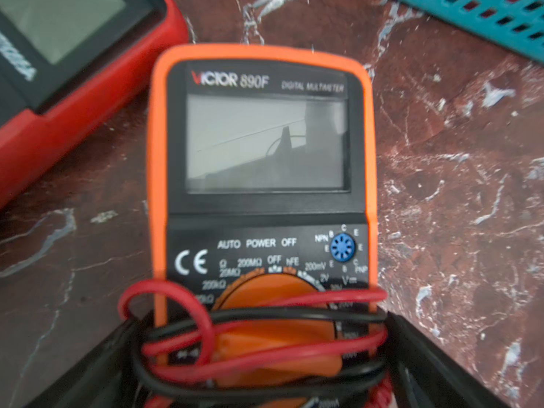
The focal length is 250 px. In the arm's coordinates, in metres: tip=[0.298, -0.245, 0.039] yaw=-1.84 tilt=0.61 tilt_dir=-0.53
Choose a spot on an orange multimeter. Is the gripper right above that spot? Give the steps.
Orange multimeter: pixel (261, 142)
Spot straight below the gripper: (263, 325)
Gap right in the picture ≈ -0.003 m
Gap up in the picture ≈ 0.063 m
Picture right, in the arm's axes = (cos(yaw), sin(yaw)) = (cos(-1.84), sin(-1.84)) = (-0.266, -0.964)
Picture up, in the arm's axes = (-sin(yaw), cos(yaw)) = (0.964, -0.266)
Move = gap right * picture right + gap up * picture up = -0.003 * (-0.266, -0.964) + 0.063 * (0.964, -0.266) = (0.062, -0.014) m
New position = tip + move = (0.298, -0.245) + (0.062, -0.014) = (0.360, -0.259) m
Length of the move = sqrt(0.062^2 + (-0.014)^2) = 0.064 m
Lined up (within 0.02 m)? 0.064 >= 0.02, so no
